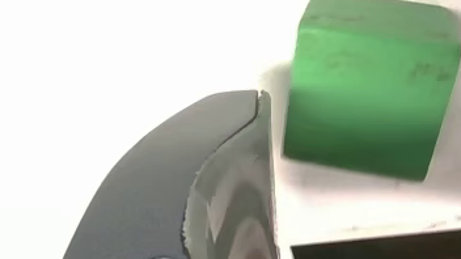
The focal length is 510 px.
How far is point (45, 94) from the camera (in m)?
0.197
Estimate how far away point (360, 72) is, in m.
0.128
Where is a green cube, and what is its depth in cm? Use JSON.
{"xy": [377, 59], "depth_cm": 12.6}
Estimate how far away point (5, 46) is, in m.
0.190
